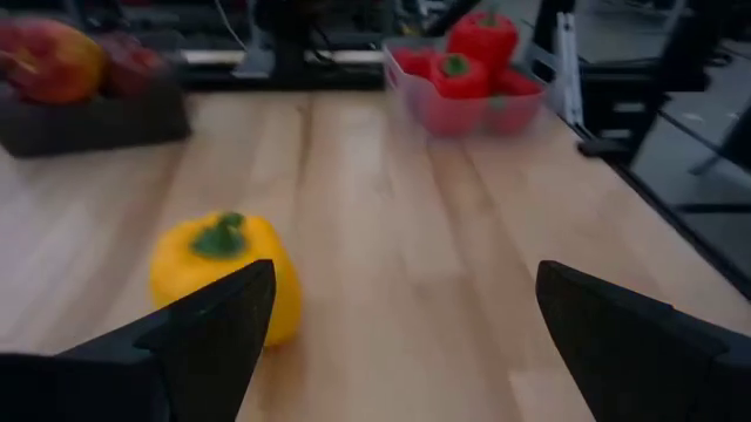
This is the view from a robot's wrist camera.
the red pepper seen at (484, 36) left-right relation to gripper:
right
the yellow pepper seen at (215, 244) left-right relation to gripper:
left
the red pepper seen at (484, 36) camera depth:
16.2 inches
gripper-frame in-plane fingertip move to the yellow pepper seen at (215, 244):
3.7 inches left, 1.0 inches down
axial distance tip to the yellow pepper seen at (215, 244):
3.2 inches
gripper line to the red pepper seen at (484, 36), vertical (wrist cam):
3.8 inches up
